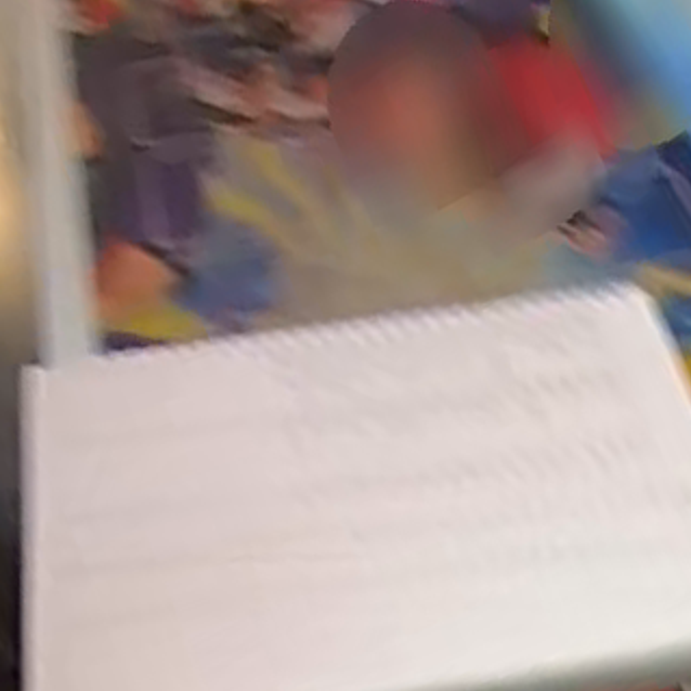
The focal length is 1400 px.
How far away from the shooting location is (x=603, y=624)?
1.529 ft

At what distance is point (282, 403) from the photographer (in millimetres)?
548

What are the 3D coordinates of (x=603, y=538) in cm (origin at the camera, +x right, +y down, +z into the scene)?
(9.3, 7.0, 49.9)

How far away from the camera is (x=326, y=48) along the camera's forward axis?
2.635ft

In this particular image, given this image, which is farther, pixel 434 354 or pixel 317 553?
pixel 434 354

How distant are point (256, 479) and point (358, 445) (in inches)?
1.63

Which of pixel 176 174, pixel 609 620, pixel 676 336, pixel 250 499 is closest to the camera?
pixel 609 620

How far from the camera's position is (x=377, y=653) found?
0.46 meters

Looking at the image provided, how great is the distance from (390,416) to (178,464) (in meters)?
0.08

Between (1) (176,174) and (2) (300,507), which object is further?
(1) (176,174)

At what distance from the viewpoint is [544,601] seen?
1.574 ft

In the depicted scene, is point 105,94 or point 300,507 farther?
point 105,94

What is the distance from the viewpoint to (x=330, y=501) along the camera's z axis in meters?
0.52

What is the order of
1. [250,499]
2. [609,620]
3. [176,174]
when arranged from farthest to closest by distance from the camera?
[176,174], [250,499], [609,620]

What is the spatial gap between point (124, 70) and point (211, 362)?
0.22 metres

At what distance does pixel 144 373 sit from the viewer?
564mm

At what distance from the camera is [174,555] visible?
49.7 cm

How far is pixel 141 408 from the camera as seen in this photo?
21.58 inches

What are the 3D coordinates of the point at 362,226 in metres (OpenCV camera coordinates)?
(0.008, -0.052, 0.629)

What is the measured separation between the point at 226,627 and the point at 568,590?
4.75 inches

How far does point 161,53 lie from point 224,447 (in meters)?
0.29

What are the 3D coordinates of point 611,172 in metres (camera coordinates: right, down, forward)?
(0.125, -0.080, 0.670)

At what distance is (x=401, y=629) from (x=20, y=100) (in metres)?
0.78
